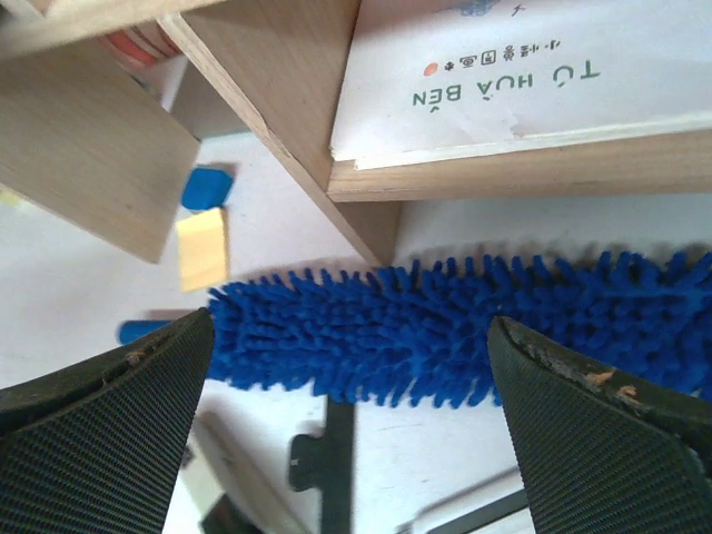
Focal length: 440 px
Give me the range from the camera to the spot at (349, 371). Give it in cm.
29.5 cm
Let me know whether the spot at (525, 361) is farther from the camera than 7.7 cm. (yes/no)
yes
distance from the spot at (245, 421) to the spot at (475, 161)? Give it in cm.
26.0 cm
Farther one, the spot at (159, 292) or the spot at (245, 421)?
the spot at (159, 292)
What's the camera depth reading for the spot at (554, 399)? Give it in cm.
10.2 cm
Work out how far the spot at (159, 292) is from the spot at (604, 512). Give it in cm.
42.4 cm
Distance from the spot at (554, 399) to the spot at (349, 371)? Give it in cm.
20.3 cm
